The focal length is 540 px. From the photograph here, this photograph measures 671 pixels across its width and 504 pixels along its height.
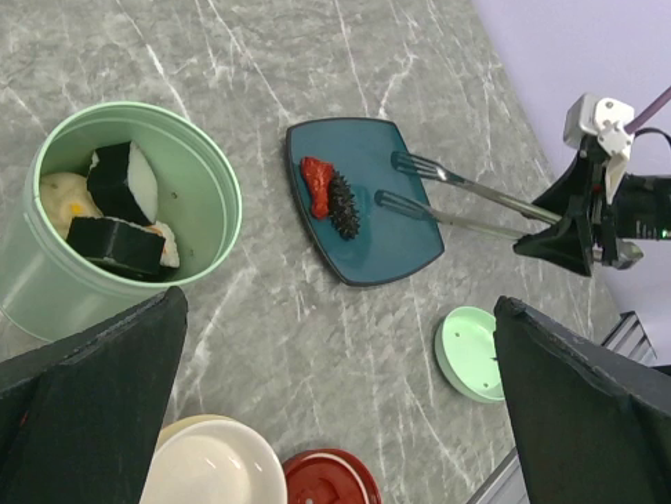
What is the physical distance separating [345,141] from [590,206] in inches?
10.49

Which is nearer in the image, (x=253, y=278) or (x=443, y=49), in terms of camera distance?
(x=253, y=278)

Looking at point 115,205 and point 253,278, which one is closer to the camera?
point 115,205

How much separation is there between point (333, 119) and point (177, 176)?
0.272 meters

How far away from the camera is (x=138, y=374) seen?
12.3 centimetres

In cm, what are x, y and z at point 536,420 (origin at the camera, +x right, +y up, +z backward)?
(4.3, -3.6, -11.3)

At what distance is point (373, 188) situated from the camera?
0.599 m

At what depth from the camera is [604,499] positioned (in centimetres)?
8.2

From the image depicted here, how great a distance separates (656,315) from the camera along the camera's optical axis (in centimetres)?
91.1

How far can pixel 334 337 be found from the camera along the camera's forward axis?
1.711 ft

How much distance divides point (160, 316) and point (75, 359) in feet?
0.122

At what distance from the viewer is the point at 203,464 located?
0.393m

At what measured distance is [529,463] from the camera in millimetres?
118

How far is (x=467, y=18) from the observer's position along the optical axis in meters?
0.892

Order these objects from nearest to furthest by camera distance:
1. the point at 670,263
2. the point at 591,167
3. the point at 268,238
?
1. the point at 591,167
2. the point at 268,238
3. the point at 670,263

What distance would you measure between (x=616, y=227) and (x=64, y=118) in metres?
0.458

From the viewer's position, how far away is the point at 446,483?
0.551 metres

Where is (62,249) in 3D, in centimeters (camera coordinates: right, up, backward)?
(-12.6, 0.1, -25.4)

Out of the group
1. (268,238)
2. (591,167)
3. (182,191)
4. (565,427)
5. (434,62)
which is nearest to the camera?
(565,427)

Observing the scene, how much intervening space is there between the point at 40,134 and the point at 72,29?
0.106 m

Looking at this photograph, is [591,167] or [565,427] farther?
[591,167]

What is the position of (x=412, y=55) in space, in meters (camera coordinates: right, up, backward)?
(0.108, 0.276, -0.752)

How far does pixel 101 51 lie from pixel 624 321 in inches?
34.67
